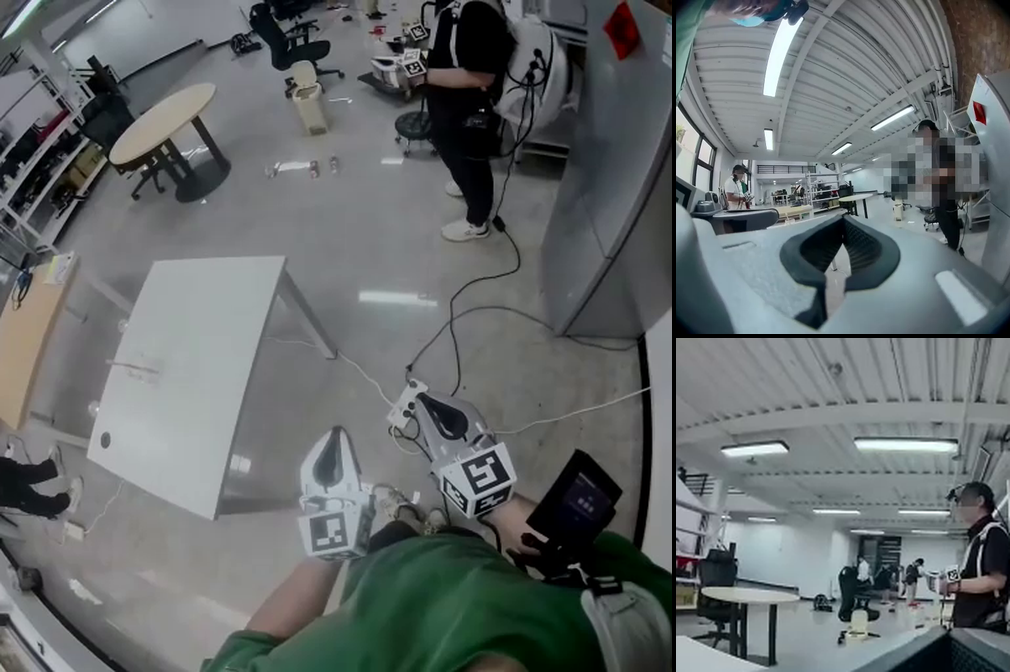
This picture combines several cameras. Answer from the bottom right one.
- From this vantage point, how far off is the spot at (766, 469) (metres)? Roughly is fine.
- Close to 5.07 metres.
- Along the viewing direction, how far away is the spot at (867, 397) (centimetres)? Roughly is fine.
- Roughly 252 centimetres.
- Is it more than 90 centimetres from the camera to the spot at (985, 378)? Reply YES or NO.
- YES
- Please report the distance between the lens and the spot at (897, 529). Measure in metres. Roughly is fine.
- Maybe 4.72 metres.
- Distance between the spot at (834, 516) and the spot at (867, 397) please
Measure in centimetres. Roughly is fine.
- Roughly 305 centimetres.
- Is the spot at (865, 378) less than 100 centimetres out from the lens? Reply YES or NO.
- NO
